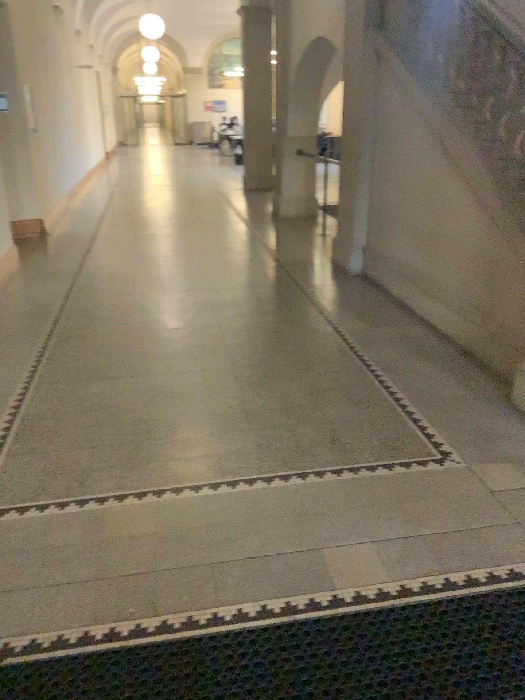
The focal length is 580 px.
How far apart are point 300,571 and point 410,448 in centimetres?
98

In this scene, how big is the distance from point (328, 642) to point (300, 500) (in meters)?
0.70

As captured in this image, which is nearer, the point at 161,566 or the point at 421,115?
the point at 161,566

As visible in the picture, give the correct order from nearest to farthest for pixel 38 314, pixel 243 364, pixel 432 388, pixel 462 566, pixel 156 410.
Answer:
pixel 462 566
pixel 156 410
pixel 432 388
pixel 243 364
pixel 38 314

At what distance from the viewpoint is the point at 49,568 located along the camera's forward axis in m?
2.08

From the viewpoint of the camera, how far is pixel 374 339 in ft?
13.5

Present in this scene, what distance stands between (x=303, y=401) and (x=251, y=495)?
885mm

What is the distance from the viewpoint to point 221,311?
4.70m

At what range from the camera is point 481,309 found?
365cm

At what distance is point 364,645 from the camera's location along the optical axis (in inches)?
70.0

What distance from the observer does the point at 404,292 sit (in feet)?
15.6

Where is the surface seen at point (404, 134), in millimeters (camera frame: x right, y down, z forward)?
(1130, -1643, 4594)

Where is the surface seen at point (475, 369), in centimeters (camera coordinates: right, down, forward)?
(134, 17, 363)

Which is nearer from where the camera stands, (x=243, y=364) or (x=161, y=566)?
(x=161, y=566)

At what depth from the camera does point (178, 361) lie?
3.79m

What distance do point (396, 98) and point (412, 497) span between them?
3532 millimetres

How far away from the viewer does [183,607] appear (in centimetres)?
192

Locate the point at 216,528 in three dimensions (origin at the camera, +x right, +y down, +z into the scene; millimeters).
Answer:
(-177, 724, 2275)

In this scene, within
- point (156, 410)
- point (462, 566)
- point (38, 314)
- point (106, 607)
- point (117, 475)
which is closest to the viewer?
point (106, 607)

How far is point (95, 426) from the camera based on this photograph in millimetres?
3014

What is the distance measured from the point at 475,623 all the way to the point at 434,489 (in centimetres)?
70

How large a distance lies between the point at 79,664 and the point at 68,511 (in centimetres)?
74

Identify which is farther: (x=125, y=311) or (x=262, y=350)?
(x=125, y=311)
